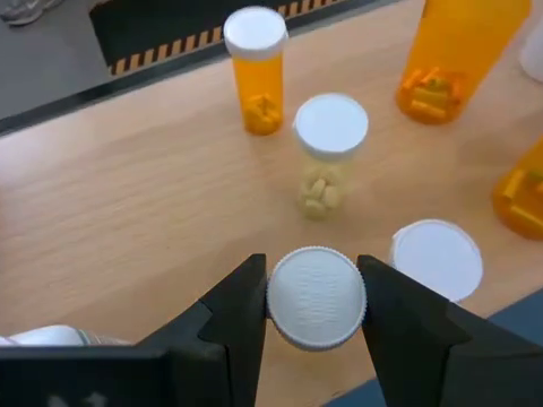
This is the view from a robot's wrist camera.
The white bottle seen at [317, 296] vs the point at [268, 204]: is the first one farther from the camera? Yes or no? No
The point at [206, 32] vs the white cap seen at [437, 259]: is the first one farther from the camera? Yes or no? Yes
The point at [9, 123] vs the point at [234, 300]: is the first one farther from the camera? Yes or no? Yes
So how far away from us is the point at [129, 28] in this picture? 165 cm
